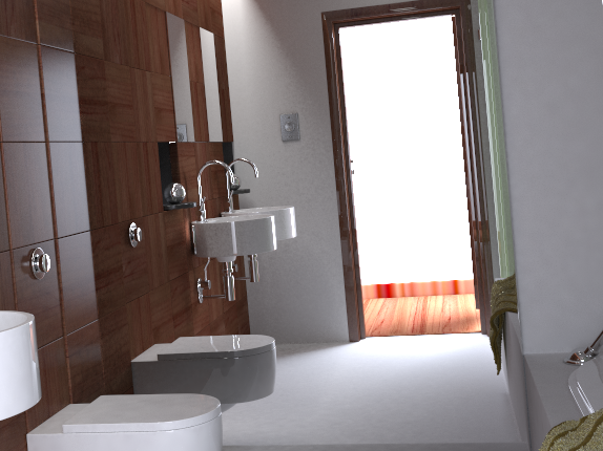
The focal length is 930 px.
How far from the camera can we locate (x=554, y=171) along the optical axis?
3050 millimetres

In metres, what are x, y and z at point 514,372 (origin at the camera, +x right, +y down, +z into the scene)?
(0.68, 0.47, 3.10)

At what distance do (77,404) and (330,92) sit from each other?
1.32m

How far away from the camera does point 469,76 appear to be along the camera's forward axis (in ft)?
9.97

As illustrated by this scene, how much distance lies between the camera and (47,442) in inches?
106

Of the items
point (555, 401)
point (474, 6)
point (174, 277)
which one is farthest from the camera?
point (174, 277)

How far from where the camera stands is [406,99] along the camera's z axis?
3.07m

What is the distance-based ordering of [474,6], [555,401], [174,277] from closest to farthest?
[555,401] → [474,6] → [174,277]

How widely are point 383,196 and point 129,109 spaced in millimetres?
931

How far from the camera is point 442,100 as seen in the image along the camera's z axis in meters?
3.06

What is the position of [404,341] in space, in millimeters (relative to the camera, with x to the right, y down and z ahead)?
(338, 382, 3147)

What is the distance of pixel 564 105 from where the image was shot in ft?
9.93

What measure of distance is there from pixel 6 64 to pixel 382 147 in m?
1.23

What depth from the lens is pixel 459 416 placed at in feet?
10.3

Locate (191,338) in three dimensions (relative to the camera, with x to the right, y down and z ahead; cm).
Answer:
(-38, 39, 325)

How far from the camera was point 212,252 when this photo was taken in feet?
10.6

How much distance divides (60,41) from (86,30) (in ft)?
0.46

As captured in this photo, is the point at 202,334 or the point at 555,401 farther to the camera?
the point at 202,334

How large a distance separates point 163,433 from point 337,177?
1029mm

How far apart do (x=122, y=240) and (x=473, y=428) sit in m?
1.34

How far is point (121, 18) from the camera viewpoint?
3.19 metres

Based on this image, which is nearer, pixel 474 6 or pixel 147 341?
pixel 474 6

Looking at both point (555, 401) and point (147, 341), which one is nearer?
point (555, 401)
